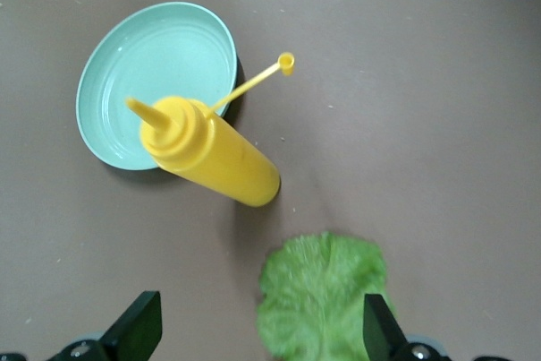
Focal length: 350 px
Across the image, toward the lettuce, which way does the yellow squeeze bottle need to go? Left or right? right
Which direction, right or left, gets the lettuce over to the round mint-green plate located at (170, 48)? left
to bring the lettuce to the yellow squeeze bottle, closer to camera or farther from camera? closer
